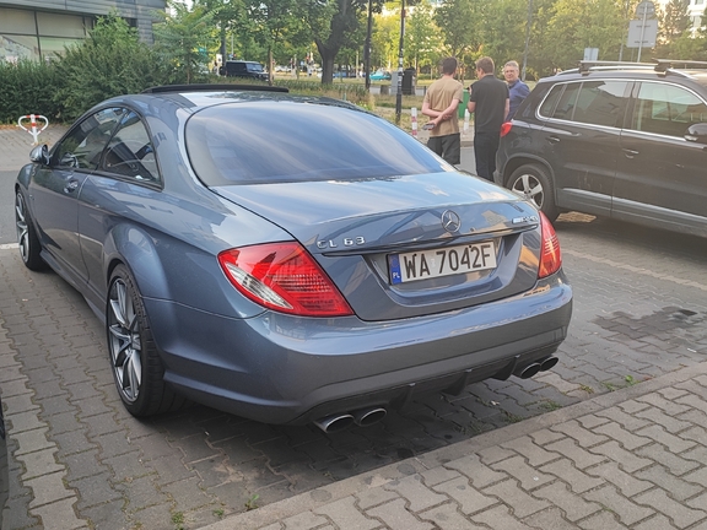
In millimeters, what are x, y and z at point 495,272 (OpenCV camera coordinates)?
(621, 35, 3105)

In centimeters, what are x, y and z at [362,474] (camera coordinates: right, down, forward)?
(4, 87, 294)

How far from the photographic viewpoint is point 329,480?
304 cm

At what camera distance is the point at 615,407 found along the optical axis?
3.60 m

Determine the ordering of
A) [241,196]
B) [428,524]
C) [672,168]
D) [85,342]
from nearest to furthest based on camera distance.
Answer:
[428,524] → [241,196] → [85,342] → [672,168]

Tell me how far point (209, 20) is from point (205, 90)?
1771cm

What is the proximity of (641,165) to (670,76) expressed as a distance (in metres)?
0.89

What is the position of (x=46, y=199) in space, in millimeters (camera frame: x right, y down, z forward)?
(-2175, -465, 4970)

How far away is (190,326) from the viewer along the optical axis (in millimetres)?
2954

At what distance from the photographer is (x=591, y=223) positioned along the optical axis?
28.3 feet

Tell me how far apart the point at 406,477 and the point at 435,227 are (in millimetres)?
1035

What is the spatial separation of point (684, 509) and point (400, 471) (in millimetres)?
1106

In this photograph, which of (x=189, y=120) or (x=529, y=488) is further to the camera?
(x=189, y=120)

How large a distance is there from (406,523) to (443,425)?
100cm

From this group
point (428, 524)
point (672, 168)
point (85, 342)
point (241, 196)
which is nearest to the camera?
point (428, 524)

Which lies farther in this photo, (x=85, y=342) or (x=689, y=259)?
(x=689, y=259)

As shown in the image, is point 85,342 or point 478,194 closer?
point 478,194

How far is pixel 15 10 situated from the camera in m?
26.7

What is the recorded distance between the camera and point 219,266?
2813mm

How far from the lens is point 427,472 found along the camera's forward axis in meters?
2.96

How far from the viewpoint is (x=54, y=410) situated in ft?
11.7

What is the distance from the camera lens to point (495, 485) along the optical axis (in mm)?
2873

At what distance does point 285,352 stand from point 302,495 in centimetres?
60
